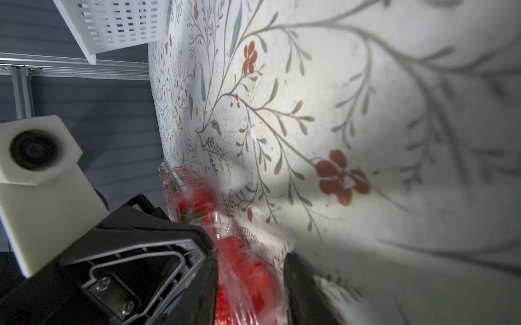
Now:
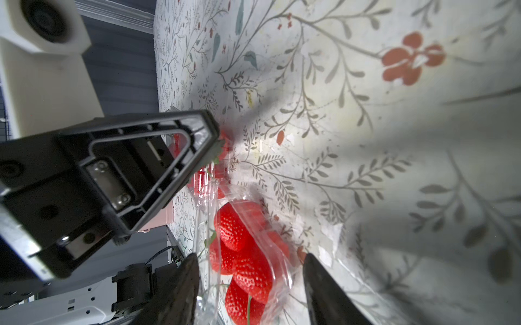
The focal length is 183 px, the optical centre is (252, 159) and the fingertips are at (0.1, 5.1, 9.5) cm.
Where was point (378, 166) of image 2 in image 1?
[334, 283]
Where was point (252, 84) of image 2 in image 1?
[221, 152]
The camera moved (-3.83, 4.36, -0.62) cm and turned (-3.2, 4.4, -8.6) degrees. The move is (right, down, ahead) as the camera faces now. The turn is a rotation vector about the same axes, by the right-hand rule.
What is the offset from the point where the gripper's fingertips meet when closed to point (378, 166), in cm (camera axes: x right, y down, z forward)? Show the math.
Same point in image 1: (334, 283)
Lens distortion: small
Corrected for the turn = (334, 283) rotated by (3.2, -4.4, 8.6) degrees = (298, 275)
Disparity in y = 275 - 166 = 109 px
Pixels from centre = 275 - 159 = 116 px
Depth = (focal length * move down - pixels from centre * move ahead) / disparity = (183 * 4.36 - 116 * (-0.62)) / 109 = (797.88 - (-71.92)) / 109 = 869.8 / 109 = 8.0 cm
Right of the camera = (x - centre x) * depth / focal length = (378 - 252) * 8.0 / 183 = 5.5 cm
Down from the camera = (y - centre y) * depth / focal length = (166 - 159) * 8.0 / 183 = 0.3 cm
Offset = (right, down, depth) - fingertips = (5.5, 0.3, 8.0) - (0.1, 5.1, 9.5) = (5.4, -4.8, -1.5) cm
Between the fingers? no
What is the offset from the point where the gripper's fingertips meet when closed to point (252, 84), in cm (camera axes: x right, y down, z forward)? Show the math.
Same point in image 1: (221, 152)
Lens distortion: small, but non-square pixels can throw off triangulation
Depth ~ 16.5 cm
Right of the camera ~ 0.0 cm
Down from the camera ~ -6.3 cm
Offset = (right, down, depth) - fingertips = (0.0, -6.3, 16.5) - (0.1, 5.1, 9.5) = (-0.1, -11.4, 7.0) cm
Between the fingers? no
